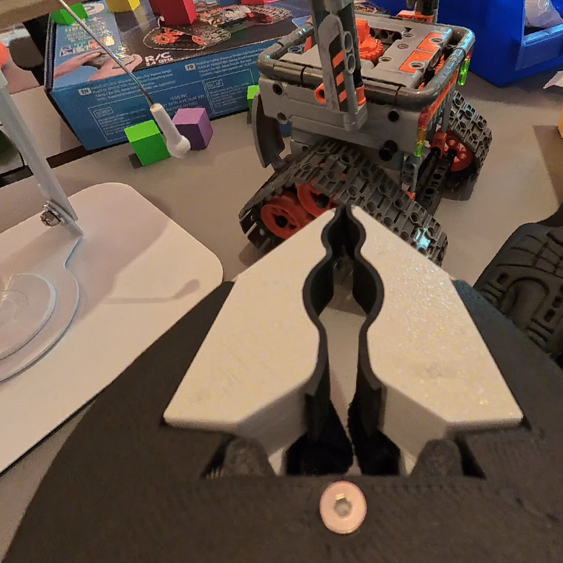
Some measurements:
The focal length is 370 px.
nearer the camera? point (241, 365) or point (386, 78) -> point (241, 365)
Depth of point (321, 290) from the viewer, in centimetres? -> 10.3
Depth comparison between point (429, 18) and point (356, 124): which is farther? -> point (429, 18)
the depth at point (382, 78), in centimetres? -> 15.9
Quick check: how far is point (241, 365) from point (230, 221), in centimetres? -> 21.9
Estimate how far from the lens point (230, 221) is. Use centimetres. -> 28.6
